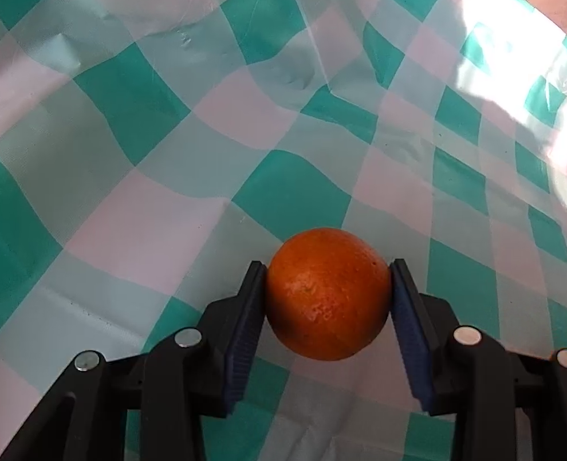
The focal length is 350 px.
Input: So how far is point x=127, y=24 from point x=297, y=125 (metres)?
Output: It's about 0.129 metres.
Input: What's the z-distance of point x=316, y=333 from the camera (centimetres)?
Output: 10.2 centimetres, roughly.
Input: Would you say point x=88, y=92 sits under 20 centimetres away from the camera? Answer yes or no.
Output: Yes.
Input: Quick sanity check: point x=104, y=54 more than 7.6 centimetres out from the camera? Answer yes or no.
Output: Yes.
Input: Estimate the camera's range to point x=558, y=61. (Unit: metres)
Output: Its depth is about 0.312 metres.
